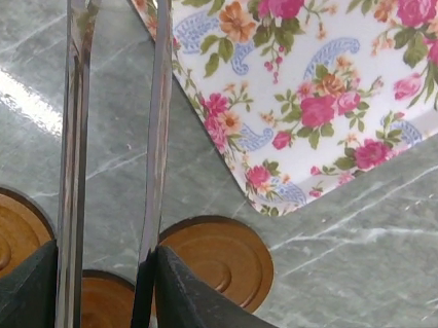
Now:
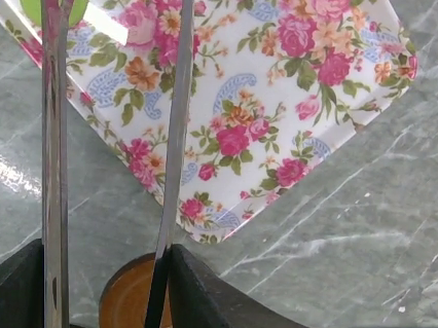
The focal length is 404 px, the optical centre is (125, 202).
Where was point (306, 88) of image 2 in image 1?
[412, 65]
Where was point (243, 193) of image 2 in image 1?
[314, 169]
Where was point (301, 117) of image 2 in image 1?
[397, 96]
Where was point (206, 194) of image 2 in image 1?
[275, 164]
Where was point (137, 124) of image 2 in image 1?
[220, 78]
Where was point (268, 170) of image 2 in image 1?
[347, 148]
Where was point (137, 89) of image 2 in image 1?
[228, 39]
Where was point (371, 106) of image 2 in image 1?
out of view
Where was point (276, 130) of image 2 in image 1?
[366, 106]
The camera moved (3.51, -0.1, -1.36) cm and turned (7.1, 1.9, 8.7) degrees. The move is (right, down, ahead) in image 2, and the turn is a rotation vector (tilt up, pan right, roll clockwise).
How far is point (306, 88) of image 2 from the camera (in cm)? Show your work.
In image 1: (412, 65)
Lens distortion: too large to triangulate
Depth ≈ 30.2 cm
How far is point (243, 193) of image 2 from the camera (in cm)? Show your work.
In image 1: (314, 169)
Lens distortion: small
Without the rotation = (314, 169) rotated by (-7.1, -1.9, -8.7) degrees = (294, 192)
Disparity in x = 294 − 243 = 51 px
Pixels from centre = 294 − 125 = 169 px
Depth = (focal length × move right − pixels from centre × move ahead) ÷ disparity = (404 × 3.51 − 169 × (-1.36)) ÷ 51 = (1418.04 − (-229.84)) ÷ 51 = 1647.88 ÷ 51 = 32.3 cm
